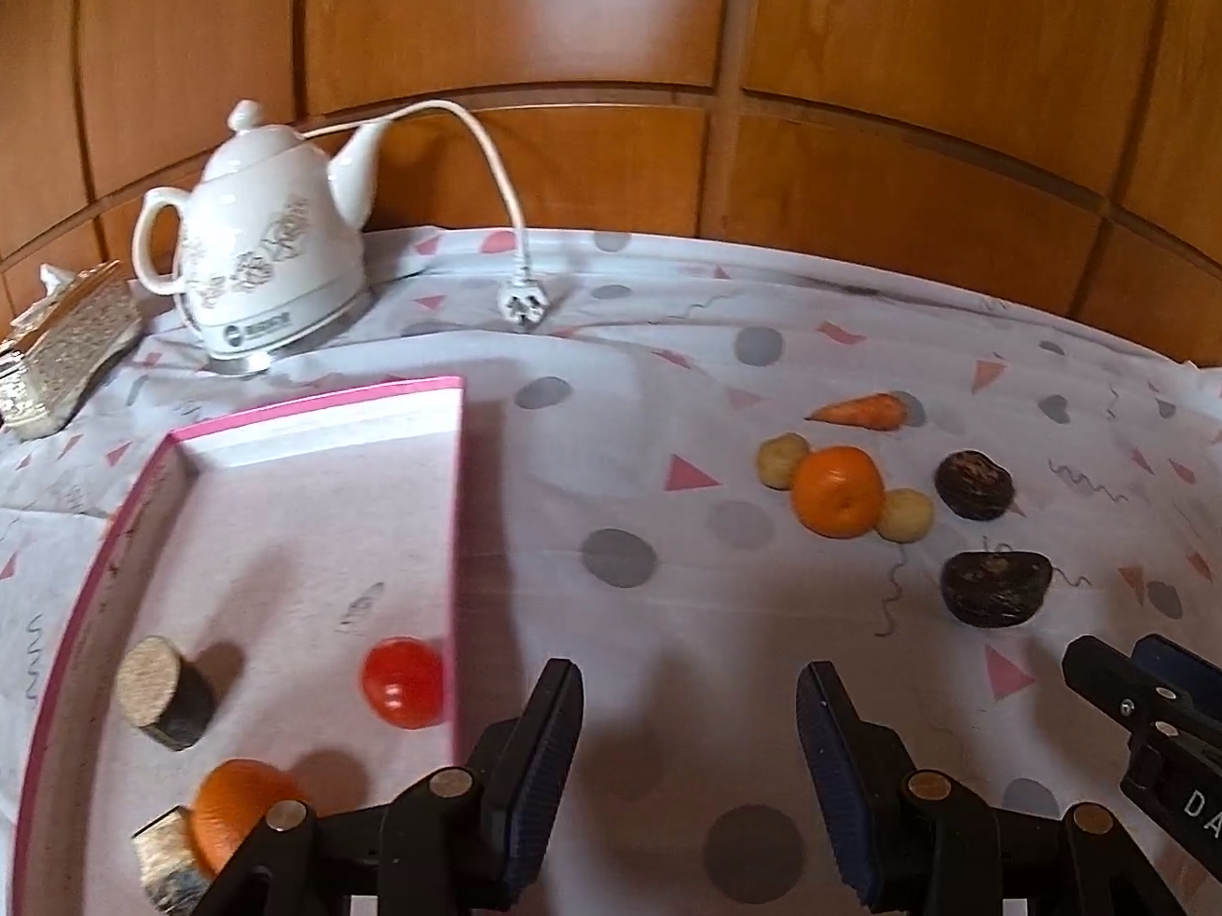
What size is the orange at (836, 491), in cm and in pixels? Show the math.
Real size ≈ 3.8 cm
Edge pixels: (833, 447), (841, 537)
Size in the image = √((841 - 833)² + (537 - 447)²) = 90 px
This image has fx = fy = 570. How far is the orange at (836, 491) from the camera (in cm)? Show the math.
Distance from the camera = focal length × real size / size in the image = 570 × 3.8 / 90 = 24.1 cm
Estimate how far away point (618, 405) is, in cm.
28.8
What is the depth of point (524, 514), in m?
0.229
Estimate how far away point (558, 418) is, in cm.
27.5
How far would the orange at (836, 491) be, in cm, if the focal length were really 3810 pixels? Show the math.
Distance from the camera = focal length × real size / size in the image = 3810 × 3.8 / 90 = 160.9 cm
